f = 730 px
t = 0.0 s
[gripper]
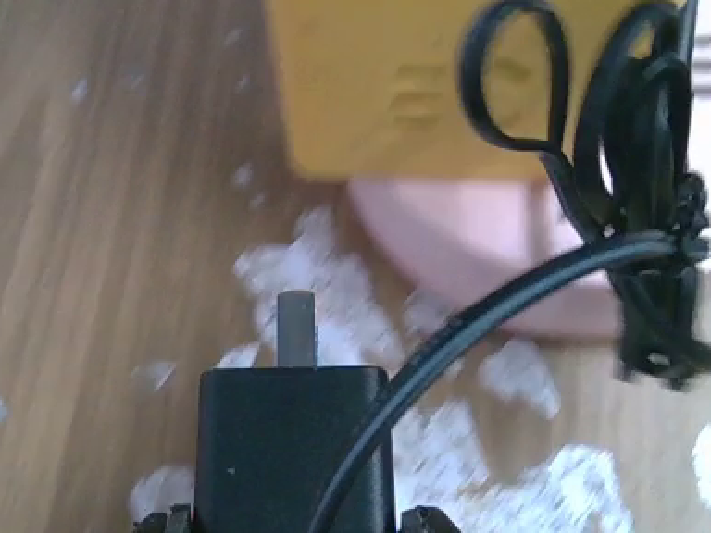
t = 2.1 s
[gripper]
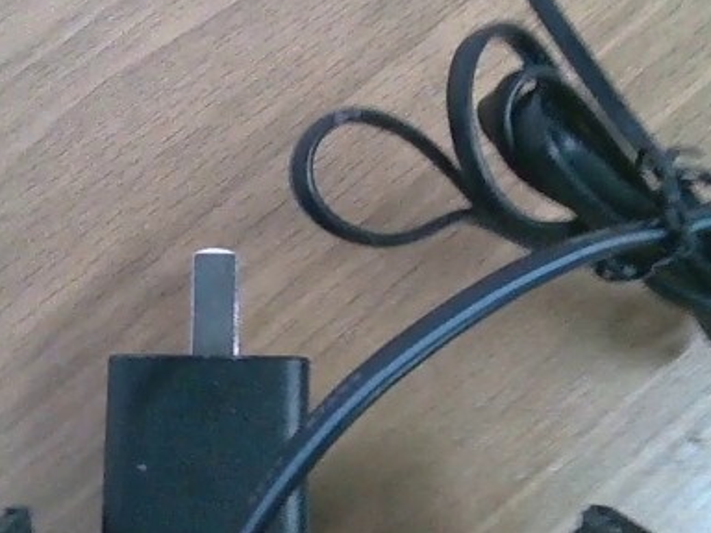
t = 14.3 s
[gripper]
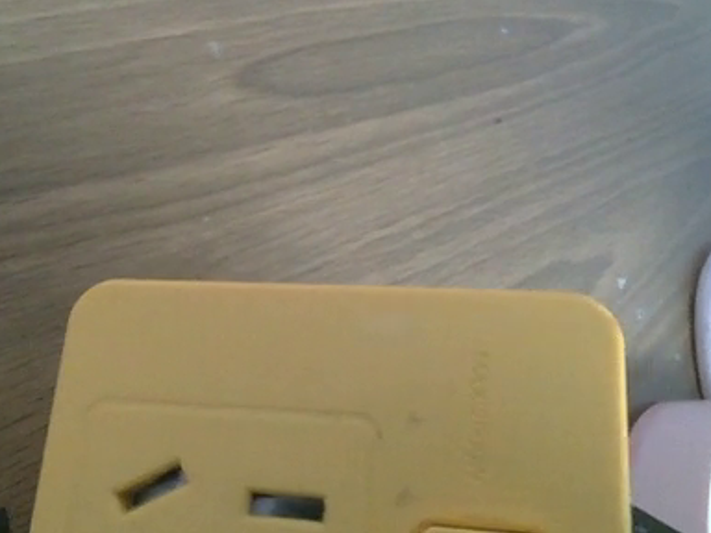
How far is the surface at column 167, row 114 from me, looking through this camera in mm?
about 138 mm
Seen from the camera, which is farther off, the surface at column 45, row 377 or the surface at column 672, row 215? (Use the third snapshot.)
the surface at column 672, row 215
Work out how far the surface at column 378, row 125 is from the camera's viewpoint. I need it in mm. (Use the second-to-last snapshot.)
about 133 mm
